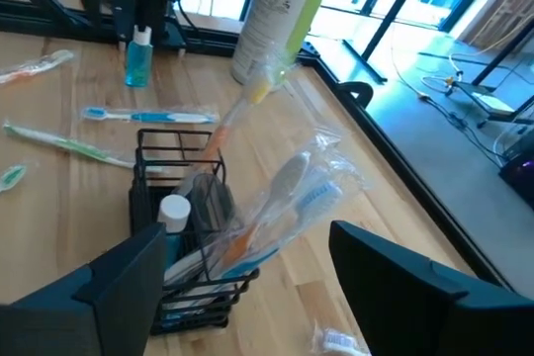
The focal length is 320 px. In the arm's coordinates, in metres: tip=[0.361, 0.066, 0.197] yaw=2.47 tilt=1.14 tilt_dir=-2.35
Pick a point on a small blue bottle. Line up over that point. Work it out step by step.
Small blue bottle: pixel (139, 48)
Spot straight below the gripper: below the picture
Error right in the picture ≈ -0.103 m
Error up in the picture ≈ 0.384 m
Picture right, in the arm's axes = (cos(yaw), sin(yaw)) = (cos(2.47), sin(2.47)) = (-0.783, 0.622)
Picture up, in the arm's axes = (-sin(yaw), cos(yaw)) = (-0.622, -0.783)
Move = error right × picture right + error up × picture up = -0.103 × (-0.783, 0.622) + 0.384 × (-0.622, -0.783) = (-0.158, -0.365) m
Target = tip + move = (0.361, 0.066) + (-0.158, -0.365) = (0.203, -0.299) m
Distance to move = √((-0.158)² + (-0.365)²) = 0.398 m
Lined up before the move (within 0.02 m)? 0.398 ≥ 0.02, so no
